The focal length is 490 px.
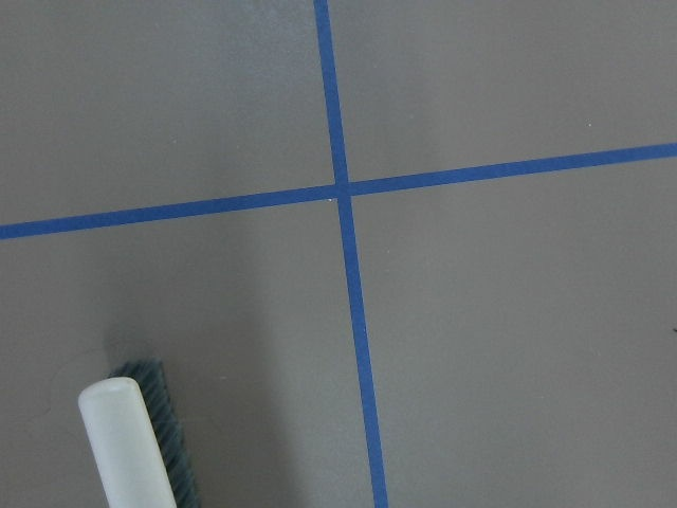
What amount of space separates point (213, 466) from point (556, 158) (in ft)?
1.10

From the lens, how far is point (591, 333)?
358 mm

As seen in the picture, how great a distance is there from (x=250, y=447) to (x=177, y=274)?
13.5 centimetres

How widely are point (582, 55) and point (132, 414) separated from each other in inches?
15.48

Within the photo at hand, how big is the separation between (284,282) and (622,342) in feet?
0.83

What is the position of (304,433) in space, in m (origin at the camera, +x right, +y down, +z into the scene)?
(-0.026, 0.131, 0.354)

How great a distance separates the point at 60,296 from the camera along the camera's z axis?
0.35 metres

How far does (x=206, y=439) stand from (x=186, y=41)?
287 mm

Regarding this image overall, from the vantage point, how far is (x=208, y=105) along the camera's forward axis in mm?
352

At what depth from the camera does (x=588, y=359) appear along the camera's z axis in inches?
14.10

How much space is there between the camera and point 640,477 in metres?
0.36

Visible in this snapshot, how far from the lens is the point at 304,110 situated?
353mm

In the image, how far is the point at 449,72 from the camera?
35.5 centimetres

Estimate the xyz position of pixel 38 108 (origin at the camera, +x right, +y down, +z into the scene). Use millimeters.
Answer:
(-215, -103, 349)

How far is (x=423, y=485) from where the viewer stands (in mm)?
355

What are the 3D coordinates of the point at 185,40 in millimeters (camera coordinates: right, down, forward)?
(-111, -152, 351)

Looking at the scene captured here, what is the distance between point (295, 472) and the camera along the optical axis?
353 mm

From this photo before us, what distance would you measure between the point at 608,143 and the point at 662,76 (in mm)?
64
